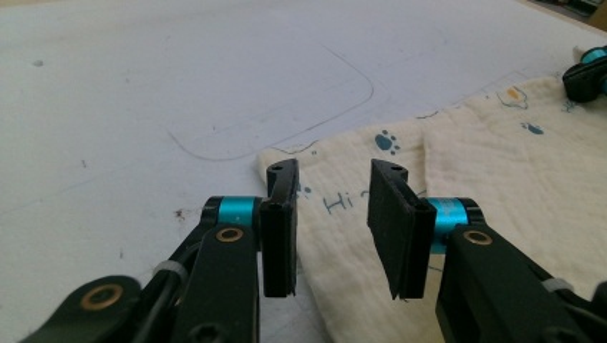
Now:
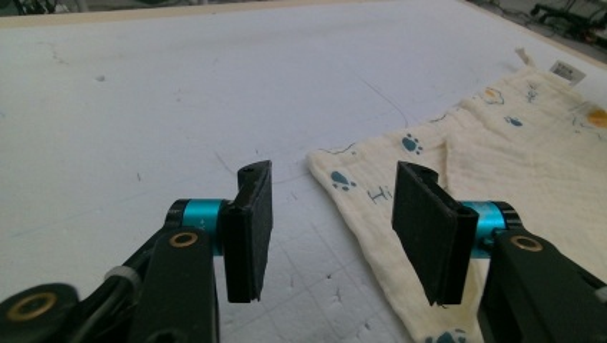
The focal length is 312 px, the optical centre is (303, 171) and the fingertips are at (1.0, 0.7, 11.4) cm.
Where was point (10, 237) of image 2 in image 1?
out of view
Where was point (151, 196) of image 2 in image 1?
[98, 183]
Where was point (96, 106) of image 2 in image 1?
[34, 93]
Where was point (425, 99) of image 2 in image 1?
[393, 64]
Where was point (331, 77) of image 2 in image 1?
[293, 48]
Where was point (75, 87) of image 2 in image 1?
[8, 74]
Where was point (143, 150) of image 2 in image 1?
[89, 136]
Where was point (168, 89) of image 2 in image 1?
[115, 70]
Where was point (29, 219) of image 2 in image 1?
out of view
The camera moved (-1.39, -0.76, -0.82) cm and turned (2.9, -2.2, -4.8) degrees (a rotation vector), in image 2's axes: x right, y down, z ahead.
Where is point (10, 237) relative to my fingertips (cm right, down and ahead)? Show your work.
Match in image 1: out of view, so can't triangulate
Estimated depth: about 13.1 cm
Right of the camera = (x - centre x) * depth / focal length = (10 - 303) * 13.1 / 312 = -12.3 cm
Down from the camera = (y - centre y) * depth / focal length = (237 - 171) * 13.1 / 312 = 2.8 cm
From the fingertips = (right, down, depth) - fingertips = (-12.3, 2.8, 13.1) - (1.0, 0.7, 11.4) = (-13.3, 2.1, 1.7) cm
Would closing now pinch that exact spot? no
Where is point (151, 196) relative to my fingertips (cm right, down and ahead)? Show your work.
Match in image 1: (98, 183)
Lens distortion: small
Without the rotation = (98, 183) rotated by (-2.9, 2.2, 4.8) degrees = (113, 182)
Disparity in x = 113 - 151 = -38 px
Pixels from centre = 113 - 303 = -190 px
Depth = (focal length * move right - pixels from centre * move ahead) / disparity = (312 * (-1.39) - (-190) * (-0.82)) / (-38) = (-433.68 - 155.8) / (-38) = -589.48 / (-38) = 15.5 cm
Right of the camera = (x - centre x) * depth / focal length = (151 - 303) * 15.5 / 312 = -7.6 cm
Down from the camera = (y - centre y) * depth / focal length = (196 - 171) * 15.5 / 312 = 1.2 cm
From the fingertips = (right, down, depth) - fingertips = (-7.6, 1.2, 15.5) - (1.0, 0.7, 11.4) = (-8.6, 0.5, 4.1) cm
Would closing now pinch that exact spot? no
